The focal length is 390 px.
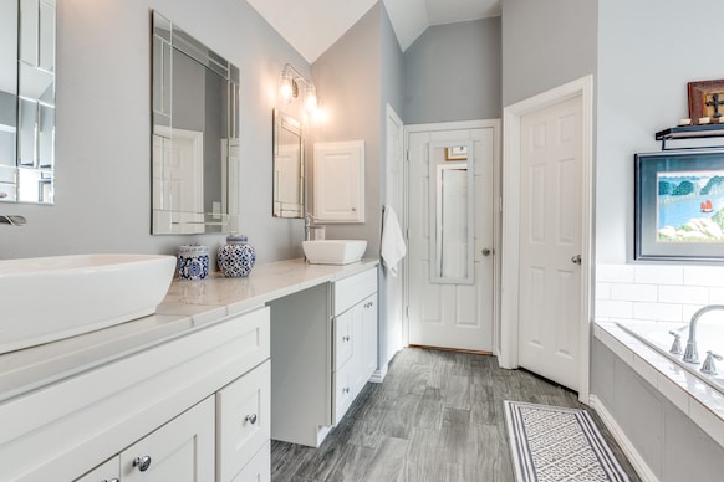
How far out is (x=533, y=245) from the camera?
2955 mm

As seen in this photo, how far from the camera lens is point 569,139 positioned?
2654mm

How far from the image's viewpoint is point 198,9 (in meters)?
1.70

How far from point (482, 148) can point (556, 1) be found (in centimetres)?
116

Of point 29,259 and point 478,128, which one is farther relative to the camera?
point 478,128

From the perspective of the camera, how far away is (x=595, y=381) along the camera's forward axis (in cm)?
241

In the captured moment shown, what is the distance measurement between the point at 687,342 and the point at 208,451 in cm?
202

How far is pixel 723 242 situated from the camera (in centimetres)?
225

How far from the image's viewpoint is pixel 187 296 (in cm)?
116

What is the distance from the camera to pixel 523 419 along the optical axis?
7.51 feet

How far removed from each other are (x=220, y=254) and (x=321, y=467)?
1089mm

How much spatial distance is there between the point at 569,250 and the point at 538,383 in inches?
39.1

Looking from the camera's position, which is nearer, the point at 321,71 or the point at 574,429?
the point at 574,429

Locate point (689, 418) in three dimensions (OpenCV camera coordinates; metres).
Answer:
(1.16, 0.63, 1.40)

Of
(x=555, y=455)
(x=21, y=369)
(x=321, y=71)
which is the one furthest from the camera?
(x=321, y=71)

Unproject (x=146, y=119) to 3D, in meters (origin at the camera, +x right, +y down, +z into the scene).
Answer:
(-0.81, -0.45, 1.44)

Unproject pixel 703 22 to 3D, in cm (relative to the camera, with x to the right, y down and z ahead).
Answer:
(194, -124, 226)

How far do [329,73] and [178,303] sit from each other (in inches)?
92.4

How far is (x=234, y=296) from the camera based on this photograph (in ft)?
3.81

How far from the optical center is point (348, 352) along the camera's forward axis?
6.97 feet

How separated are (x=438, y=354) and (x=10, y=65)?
10.8 feet

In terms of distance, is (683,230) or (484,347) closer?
(683,230)

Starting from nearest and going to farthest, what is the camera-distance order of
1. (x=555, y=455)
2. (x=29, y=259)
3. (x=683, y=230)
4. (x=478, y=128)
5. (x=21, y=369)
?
(x=21, y=369), (x=29, y=259), (x=555, y=455), (x=683, y=230), (x=478, y=128)
